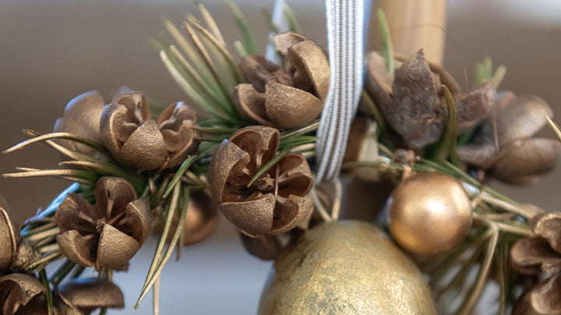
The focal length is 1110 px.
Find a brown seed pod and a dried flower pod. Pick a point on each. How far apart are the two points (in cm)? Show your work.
Brown seed pod: at (266, 189), depth ~ 27.4 cm
Dried flower pod: at (422, 100), depth ~ 28.0 cm
Difference in the image plane ~ 4.6 cm
Depth difference = 28.0 - 27.4 = 0.6 cm
Distance = sqrt(difference in the image plane**2 + depth difference**2) = sqrt(4.6**2 + 0.6**2) = 4.6 cm
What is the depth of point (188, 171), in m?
0.289
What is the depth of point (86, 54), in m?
0.384
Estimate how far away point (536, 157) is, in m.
0.302
